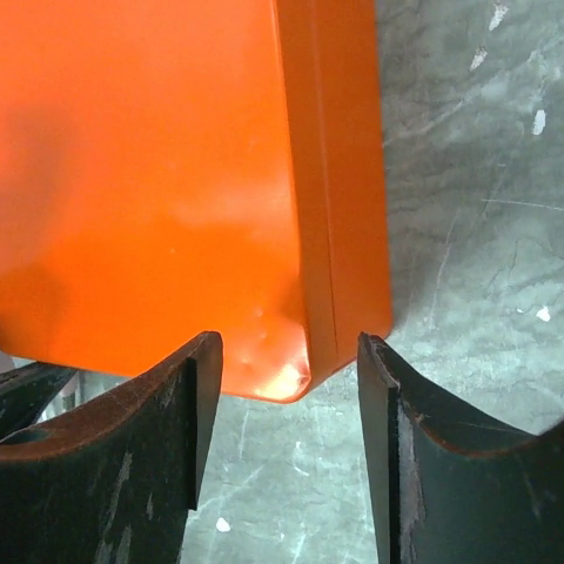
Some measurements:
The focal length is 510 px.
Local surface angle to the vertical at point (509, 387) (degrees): 90
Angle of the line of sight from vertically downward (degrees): 36
